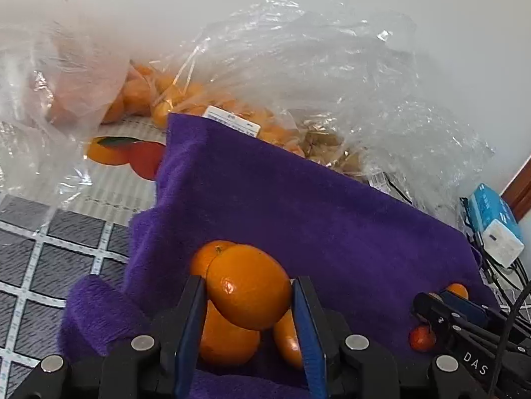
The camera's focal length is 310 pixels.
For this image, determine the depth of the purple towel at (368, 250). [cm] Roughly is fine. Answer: about 27 cm
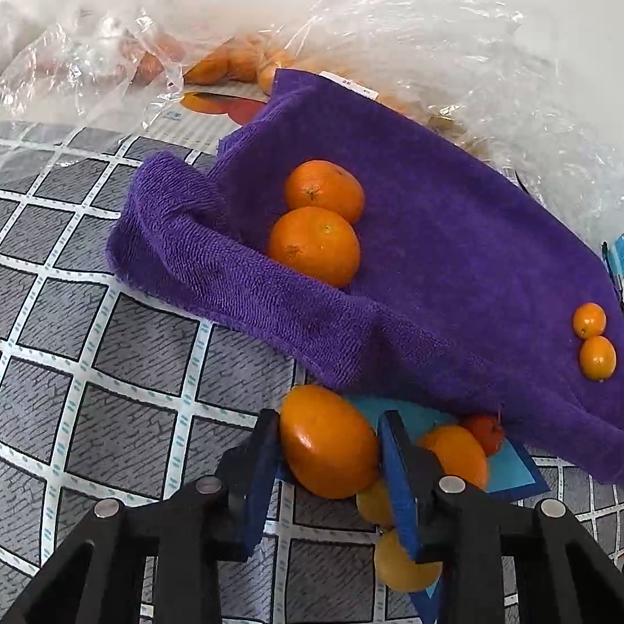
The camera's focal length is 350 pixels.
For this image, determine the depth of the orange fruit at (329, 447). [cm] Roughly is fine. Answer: about 10 cm
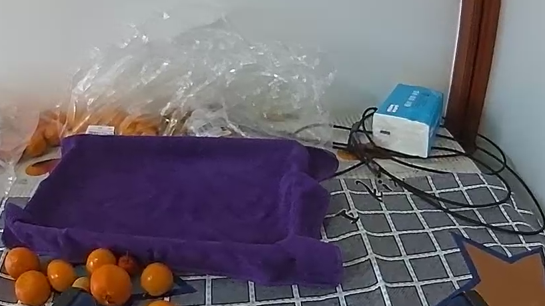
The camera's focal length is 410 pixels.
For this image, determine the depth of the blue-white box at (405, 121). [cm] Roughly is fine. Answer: about 57 cm
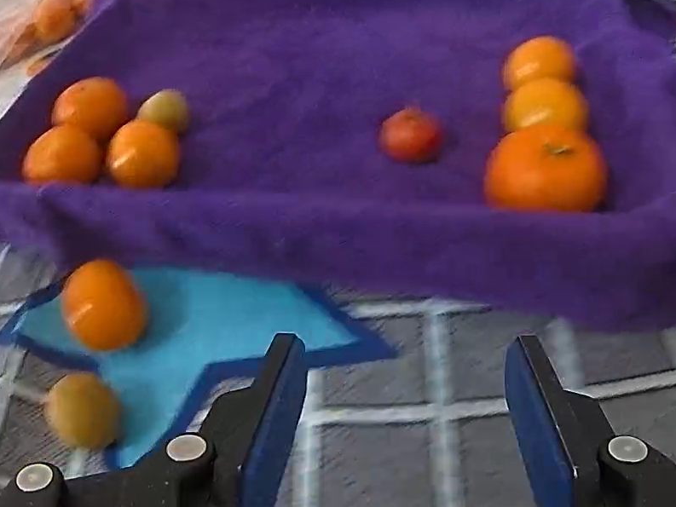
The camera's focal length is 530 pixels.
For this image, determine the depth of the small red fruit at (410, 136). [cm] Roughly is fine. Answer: about 22 cm
